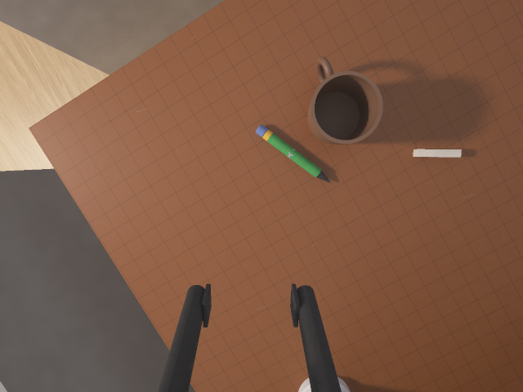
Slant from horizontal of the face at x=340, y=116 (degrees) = 0°
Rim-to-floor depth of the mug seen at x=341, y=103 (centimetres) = 8.8 centimetres
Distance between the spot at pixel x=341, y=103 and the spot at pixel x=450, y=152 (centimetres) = 17.6 centimetres
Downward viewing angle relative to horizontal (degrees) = 83°
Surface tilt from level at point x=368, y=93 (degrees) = 88°
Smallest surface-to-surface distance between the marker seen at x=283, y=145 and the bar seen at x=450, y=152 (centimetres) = 13.1 centimetres
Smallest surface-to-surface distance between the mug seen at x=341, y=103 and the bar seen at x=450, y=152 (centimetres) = 8.9 centimetres
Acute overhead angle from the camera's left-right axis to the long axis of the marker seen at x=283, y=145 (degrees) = 37°
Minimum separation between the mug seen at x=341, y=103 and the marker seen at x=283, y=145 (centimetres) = 3.4 centimetres
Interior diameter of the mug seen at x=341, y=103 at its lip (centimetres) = 8.1 centimetres
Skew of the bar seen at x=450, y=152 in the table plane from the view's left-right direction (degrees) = 0°
